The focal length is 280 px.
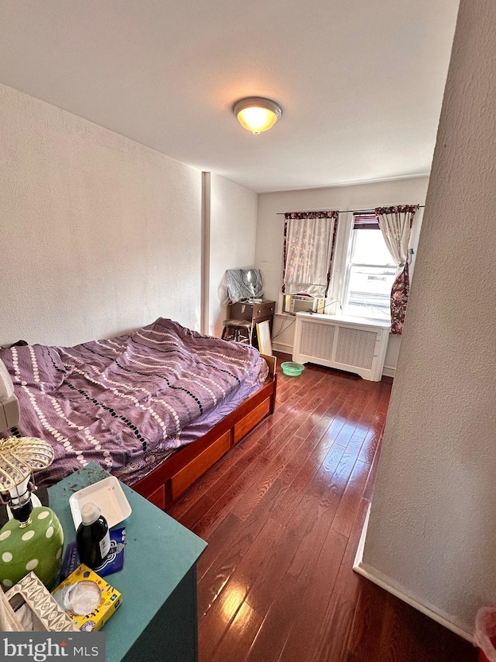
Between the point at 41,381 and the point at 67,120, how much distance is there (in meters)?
1.88

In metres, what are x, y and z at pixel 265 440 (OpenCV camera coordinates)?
(0.14, 0.88, 2.28)

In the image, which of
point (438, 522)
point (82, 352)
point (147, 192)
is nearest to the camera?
point (438, 522)

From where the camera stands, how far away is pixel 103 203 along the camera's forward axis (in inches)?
94.0

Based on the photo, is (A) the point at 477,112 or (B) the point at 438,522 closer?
(A) the point at 477,112

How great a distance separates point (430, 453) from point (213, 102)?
2.25 m

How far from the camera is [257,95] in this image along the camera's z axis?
1.71 metres

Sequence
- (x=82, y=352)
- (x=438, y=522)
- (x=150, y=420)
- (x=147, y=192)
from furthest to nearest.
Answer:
(x=147, y=192), (x=82, y=352), (x=150, y=420), (x=438, y=522)

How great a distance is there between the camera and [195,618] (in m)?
0.80

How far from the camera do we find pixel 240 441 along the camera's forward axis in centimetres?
224

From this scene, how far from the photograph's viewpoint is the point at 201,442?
5.78 ft

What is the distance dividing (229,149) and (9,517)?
283 cm

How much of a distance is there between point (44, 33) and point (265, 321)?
329cm

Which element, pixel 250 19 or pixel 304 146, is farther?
pixel 304 146

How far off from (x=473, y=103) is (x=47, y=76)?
7.08ft

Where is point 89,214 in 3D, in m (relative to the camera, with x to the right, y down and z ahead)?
(-1.30, -0.95, 2.30)

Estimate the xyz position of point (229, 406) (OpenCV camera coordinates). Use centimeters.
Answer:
(-13, 53, 200)

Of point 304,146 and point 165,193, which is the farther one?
point 165,193

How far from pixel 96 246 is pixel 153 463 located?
1866mm

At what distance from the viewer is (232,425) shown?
2037mm

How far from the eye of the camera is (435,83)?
152 cm

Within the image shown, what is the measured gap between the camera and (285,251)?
4.07 m

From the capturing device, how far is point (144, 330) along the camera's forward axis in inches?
109
